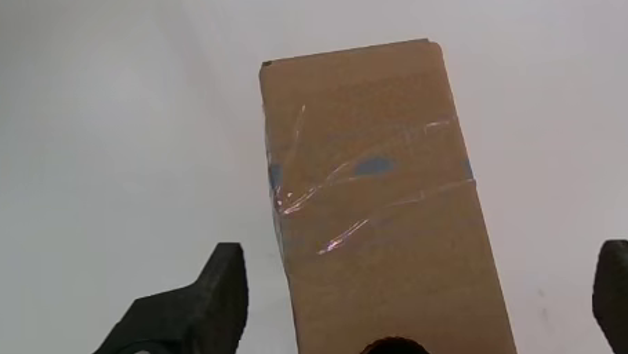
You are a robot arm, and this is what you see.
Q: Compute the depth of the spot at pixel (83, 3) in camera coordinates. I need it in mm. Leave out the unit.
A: 507
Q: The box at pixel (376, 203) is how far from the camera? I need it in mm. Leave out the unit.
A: 154
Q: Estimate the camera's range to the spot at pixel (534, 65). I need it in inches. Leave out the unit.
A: 17.6
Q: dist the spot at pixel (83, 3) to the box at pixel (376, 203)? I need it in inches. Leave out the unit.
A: 16.8
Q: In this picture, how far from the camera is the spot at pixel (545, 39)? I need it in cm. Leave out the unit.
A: 45.6
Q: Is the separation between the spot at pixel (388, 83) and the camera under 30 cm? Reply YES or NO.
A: YES
